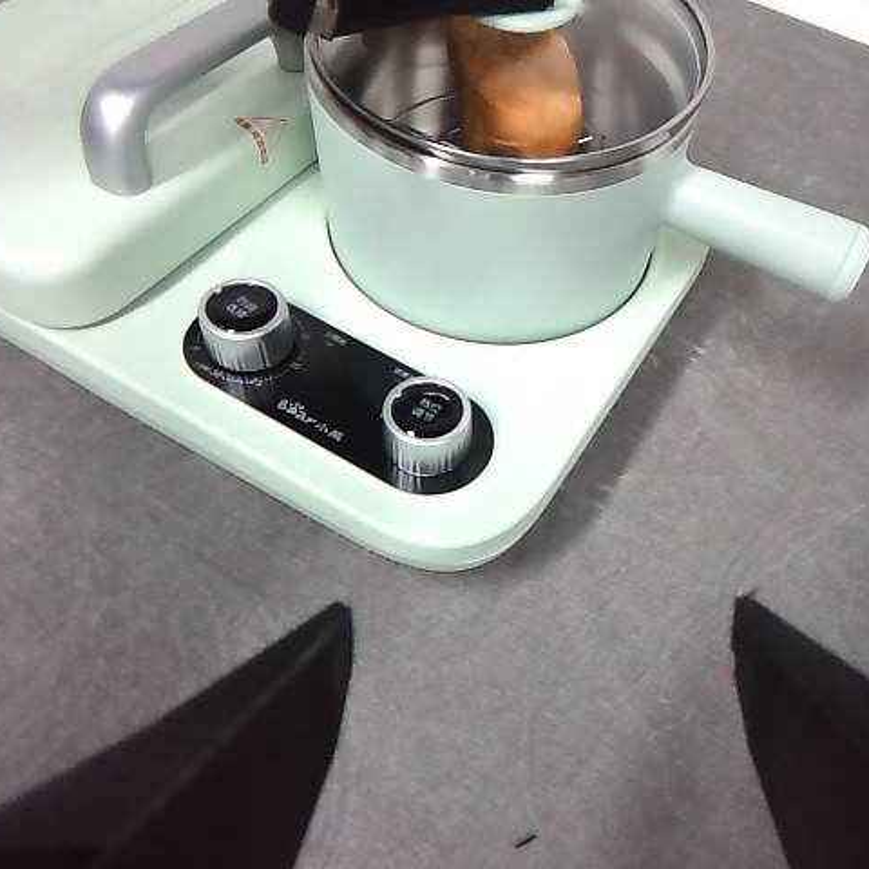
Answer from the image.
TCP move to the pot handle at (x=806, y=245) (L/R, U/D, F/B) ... Right 4.0 inches, up 1.0 inches, forward 8.4 inches.
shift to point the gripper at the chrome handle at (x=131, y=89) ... Left 6.0 inches, up 3.2 inches.
